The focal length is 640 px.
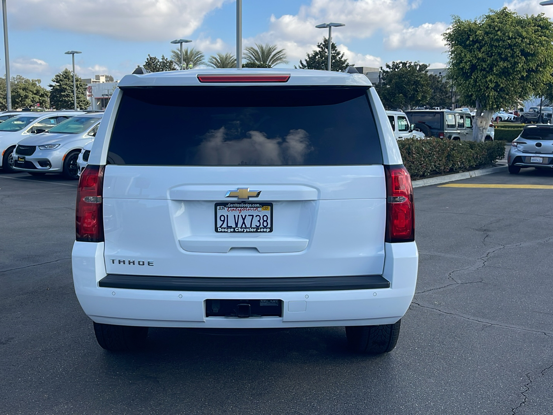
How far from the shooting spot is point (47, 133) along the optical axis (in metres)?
16.9

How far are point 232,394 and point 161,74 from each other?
2004mm

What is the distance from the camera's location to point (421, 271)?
23.7 feet

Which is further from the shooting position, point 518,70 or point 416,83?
point 416,83

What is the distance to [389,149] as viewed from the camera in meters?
3.89

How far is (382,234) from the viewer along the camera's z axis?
12.6 feet

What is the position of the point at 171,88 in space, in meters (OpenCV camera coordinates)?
(-0.63, -0.71, 3.83)

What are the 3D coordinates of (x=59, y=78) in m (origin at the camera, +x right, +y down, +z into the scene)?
(-26.71, -15.94, 77.97)

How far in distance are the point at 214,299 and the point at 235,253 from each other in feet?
0.97

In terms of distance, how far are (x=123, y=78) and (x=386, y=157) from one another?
1.66 meters

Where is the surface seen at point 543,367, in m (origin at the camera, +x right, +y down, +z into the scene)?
(1.84, 1.10, 4.53)

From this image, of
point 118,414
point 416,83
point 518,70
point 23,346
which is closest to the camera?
point 118,414

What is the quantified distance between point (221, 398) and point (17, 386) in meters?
1.32

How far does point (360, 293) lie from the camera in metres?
3.75

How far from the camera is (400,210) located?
386 centimetres

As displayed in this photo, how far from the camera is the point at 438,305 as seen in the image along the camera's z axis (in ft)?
19.6

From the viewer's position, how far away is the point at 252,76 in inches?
148

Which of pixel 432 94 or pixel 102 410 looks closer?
pixel 102 410

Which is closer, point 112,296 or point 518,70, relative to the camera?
point 112,296

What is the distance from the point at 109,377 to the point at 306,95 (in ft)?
7.30

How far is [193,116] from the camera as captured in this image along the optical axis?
3.84 meters

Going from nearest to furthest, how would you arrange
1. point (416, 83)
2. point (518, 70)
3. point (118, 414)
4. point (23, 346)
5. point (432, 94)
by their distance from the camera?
point (118, 414) → point (23, 346) → point (518, 70) → point (416, 83) → point (432, 94)

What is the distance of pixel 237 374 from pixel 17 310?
2.43 m
